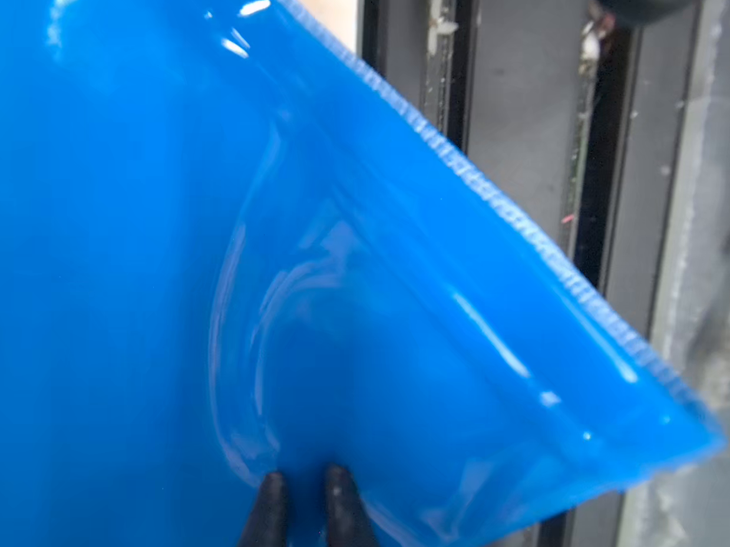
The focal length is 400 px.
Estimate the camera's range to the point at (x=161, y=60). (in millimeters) Around 86mm.
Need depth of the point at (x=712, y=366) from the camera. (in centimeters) Around 9.2cm.
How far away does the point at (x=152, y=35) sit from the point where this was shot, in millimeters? Around 85mm.
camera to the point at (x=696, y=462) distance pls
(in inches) Around 3.7in.
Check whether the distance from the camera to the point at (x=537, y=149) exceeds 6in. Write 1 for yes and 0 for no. 0
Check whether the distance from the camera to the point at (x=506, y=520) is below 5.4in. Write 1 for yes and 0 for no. 1
